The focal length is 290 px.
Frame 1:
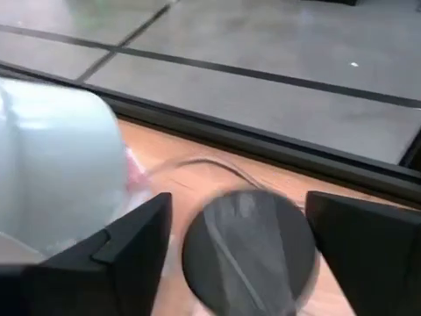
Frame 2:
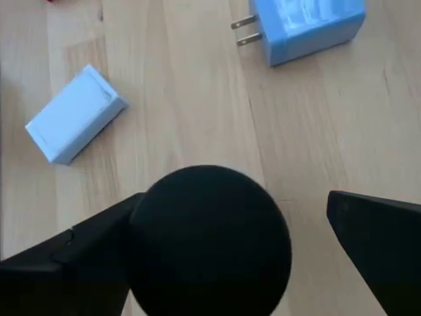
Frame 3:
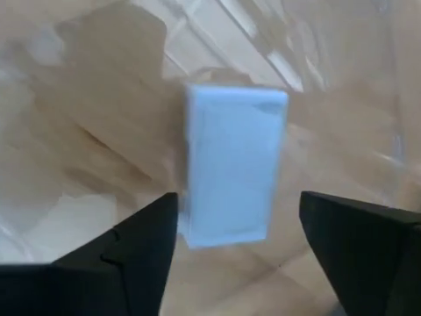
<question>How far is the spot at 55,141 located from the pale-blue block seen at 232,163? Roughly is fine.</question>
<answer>The spot at 55,141 and the pale-blue block seen at 232,163 are 6 centimeters apart.</answer>
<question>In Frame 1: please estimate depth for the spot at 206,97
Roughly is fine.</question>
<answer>From where the picture was taken, the spot at 206,97 is about 167 centimeters away.</answer>
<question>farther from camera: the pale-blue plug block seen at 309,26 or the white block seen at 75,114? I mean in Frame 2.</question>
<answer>Of the pair the pale-blue plug block seen at 309,26 and the white block seen at 75,114, the one farther out is the white block.</answer>
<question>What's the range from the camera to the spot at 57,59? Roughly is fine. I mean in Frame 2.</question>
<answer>The z-distance from the camera to the spot at 57,59 is 22 centimeters.</answer>
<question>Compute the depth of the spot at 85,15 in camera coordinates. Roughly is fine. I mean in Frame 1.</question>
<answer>The camera is separated from the spot at 85,15 by 257 centimeters.</answer>
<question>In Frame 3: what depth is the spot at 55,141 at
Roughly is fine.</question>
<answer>Measured from the camera, the spot at 55,141 is 10 centimeters away.</answer>
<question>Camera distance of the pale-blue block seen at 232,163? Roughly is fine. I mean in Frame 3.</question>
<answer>The camera is separated from the pale-blue block seen at 232,163 by 11 centimeters.</answer>
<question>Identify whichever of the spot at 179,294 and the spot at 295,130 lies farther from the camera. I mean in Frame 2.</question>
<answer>From the camera's viewpoint, the farther of the spot at 179,294 and the spot at 295,130 is the spot at 295,130.</answer>
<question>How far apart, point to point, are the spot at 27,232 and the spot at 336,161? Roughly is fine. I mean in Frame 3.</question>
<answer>The distance of the spot at 27,232 from the spot at 336,161 is about 14 centimeters.</answer>
